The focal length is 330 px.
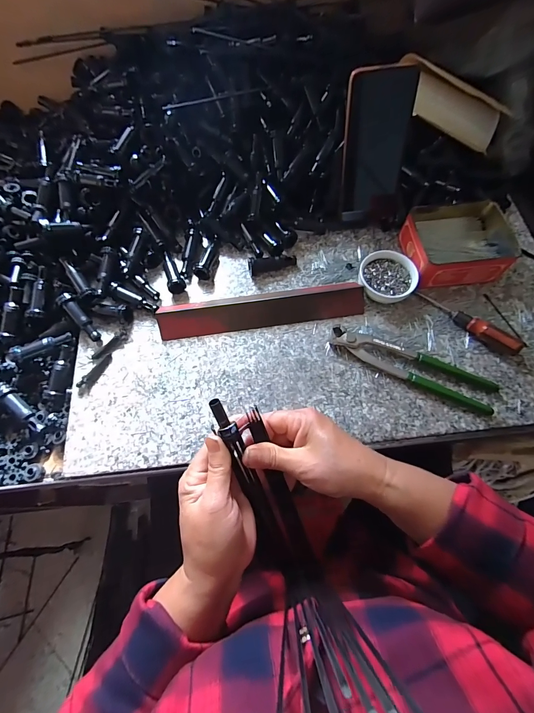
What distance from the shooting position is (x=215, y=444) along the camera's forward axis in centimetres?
27.3

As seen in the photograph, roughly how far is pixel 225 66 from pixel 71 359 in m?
0.442

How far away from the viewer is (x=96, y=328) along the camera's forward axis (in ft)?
1.381

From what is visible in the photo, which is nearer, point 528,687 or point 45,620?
point 528,687

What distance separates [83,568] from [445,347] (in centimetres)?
117.9

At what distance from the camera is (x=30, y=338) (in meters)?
0.409

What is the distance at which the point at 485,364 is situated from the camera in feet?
1.317

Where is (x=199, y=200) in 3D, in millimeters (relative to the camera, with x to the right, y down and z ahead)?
(-100, -231, 487)

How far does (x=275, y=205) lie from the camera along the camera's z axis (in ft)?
1.469

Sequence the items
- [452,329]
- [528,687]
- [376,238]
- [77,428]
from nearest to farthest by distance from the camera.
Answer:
[528,687], [77,428], [452,329], [376,238]

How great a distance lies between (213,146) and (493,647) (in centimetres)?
58.6

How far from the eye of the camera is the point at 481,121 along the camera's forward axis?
1.777ft

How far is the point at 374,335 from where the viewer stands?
16.46 inches

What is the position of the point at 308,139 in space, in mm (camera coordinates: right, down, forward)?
(58, -309, 467)

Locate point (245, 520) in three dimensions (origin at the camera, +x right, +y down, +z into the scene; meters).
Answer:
(-0.019, 0.145, 0.291)

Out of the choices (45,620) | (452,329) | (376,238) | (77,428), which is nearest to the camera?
(77,428)

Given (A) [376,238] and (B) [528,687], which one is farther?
(A) [376,238]

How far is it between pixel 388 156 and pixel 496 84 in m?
0.275

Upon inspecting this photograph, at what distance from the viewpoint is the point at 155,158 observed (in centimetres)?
42.2

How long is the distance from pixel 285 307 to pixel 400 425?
0.645ft

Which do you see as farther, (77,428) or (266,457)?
(77,428)

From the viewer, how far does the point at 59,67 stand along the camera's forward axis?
51.3 centimetres

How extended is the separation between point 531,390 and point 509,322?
91mm
